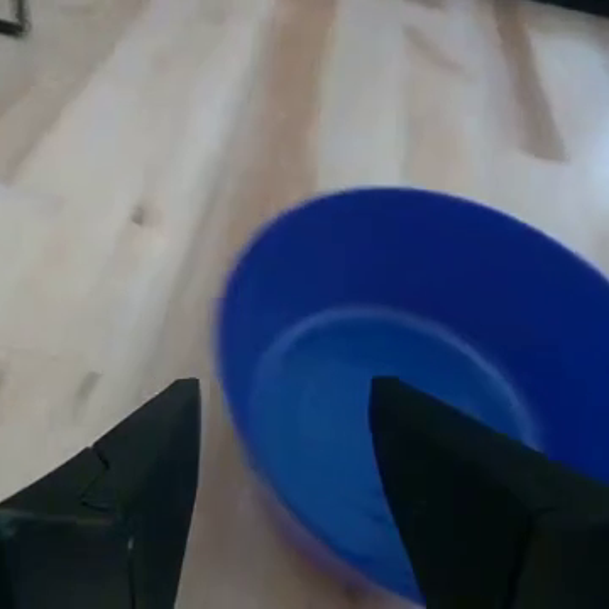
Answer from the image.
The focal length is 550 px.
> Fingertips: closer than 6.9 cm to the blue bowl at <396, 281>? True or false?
false
